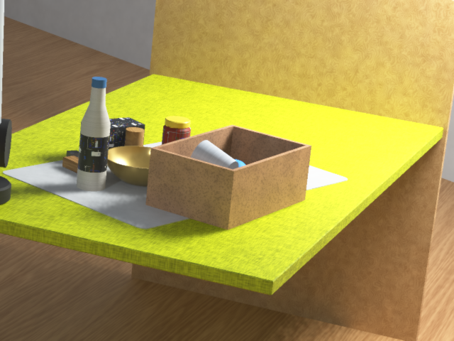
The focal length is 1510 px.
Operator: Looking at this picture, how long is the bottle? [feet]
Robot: approximately 0.8ft
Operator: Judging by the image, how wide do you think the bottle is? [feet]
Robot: approximately 0.2ft
